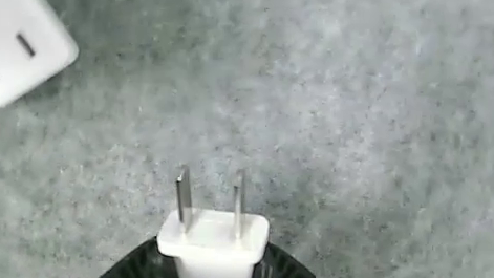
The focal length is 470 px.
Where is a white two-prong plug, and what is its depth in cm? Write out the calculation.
Position in the image: (216, 246)
Opposite edges: (157, 236), (253, 265)
Apparent size = sqrt((253 - 157)^2 + (265 - 236)^2) = 100 px
True size: about 2.5 cm
Distance from the camera = focal length * true size / apparent size = 470 * 2.5 / 100 = 11.8 cm
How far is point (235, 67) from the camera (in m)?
0.175
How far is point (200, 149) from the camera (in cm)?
17.7
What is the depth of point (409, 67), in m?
0.187
